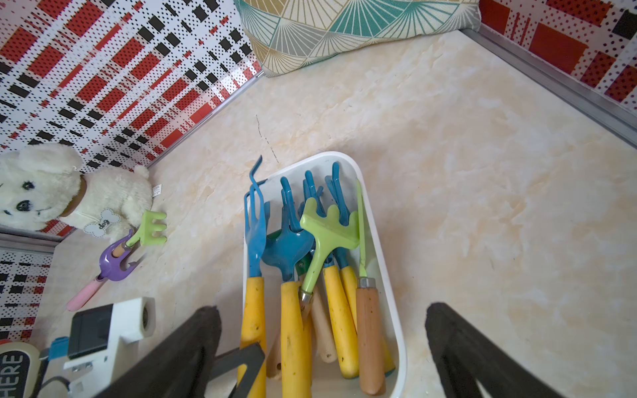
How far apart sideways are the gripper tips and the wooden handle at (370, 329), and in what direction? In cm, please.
Best guess: 4.5 centimeters right.

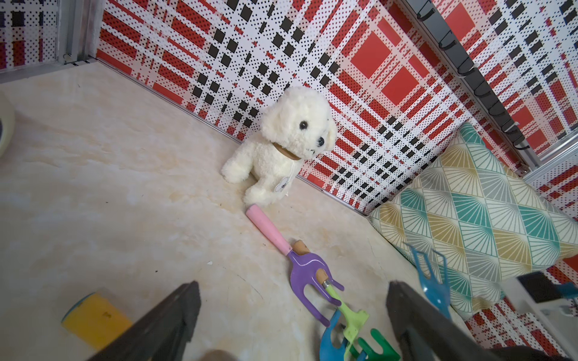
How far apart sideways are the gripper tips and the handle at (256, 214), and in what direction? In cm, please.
Best guess: 6.4 centimeters left.

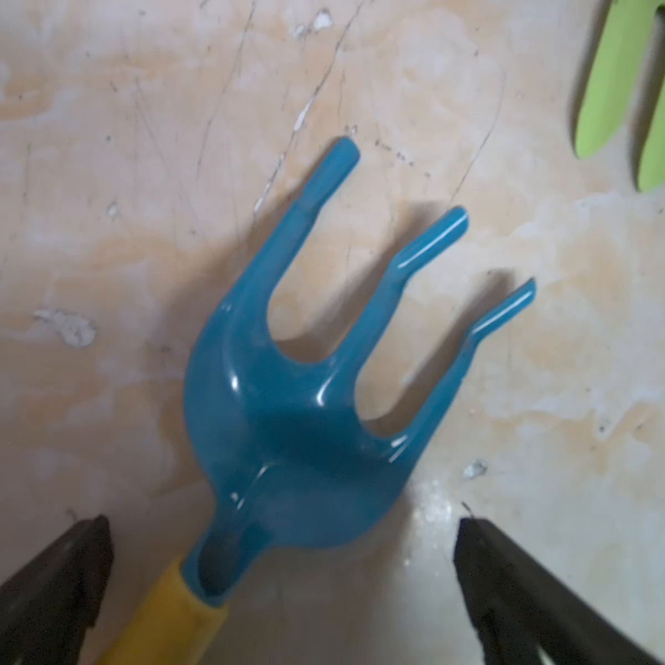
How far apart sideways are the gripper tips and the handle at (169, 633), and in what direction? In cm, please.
Best guess: 2.5 centimeters left.

